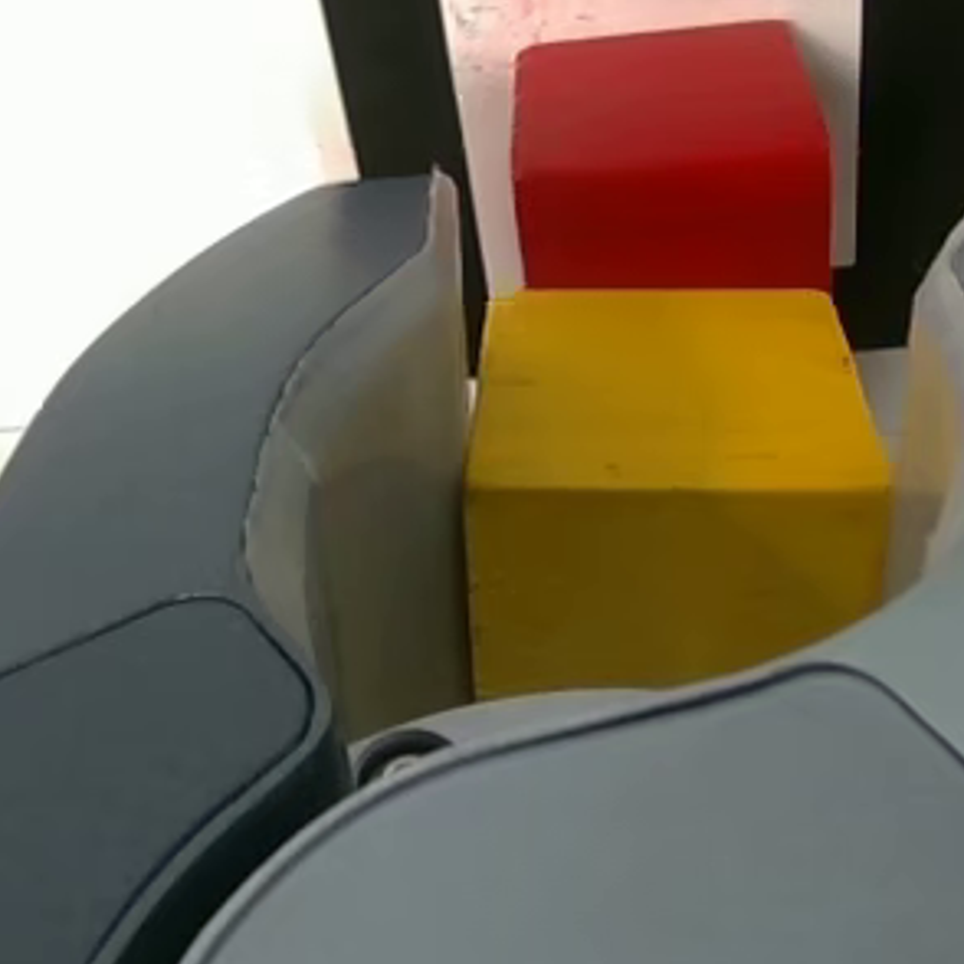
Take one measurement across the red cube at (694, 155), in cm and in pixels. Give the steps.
Actual span ≈ 4.0 cm
Edges: (513, 155), (831, 155)
Apparent span = 831 - 513 = 318 px
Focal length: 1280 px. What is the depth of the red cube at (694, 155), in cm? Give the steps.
Depth = focal length × actual span / apparent span = 1280 × 4.0 / 318 = 16.1 cm
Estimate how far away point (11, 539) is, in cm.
8.1
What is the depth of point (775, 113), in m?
0.166
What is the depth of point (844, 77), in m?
0.192
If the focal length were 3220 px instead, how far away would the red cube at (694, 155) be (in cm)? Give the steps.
Depth = focal length × actual span / apparent span = 3220 × 4.0 / 318 = 40.5 cm
